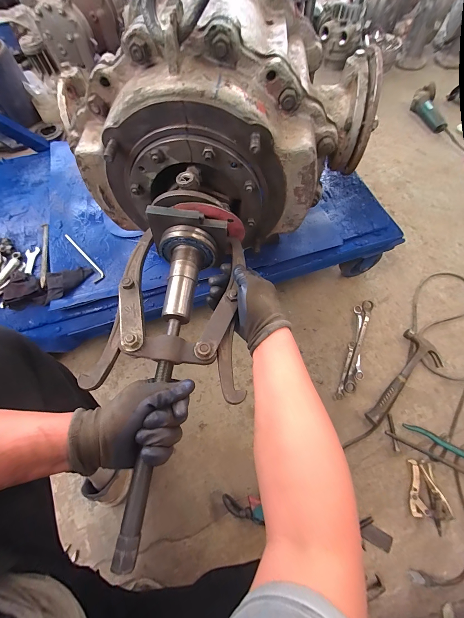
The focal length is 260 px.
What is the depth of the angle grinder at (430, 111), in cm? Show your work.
Edges: (424, 85), (439, 133)
Real size across the line of sight ≈ 25.0 cm
Size in pixels = √((439 - 424)² + (133 - 85)²) = 50 px
Distance from the camera = focal length × real size / size in pixels = 260 × 25.0 / 50 = 130.0 cm
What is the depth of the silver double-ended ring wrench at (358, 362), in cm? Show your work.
Edges: (360, 306), (358, 380)
Real size across the line of sight ≈ 24.0 cm
Size in pixels = √((360 - 358)² + (380 - 306)²) = 74 px
Distance from the camera = focal length × real size / size in pixels = 260 × 24.0 / 74 = 84.3 cm
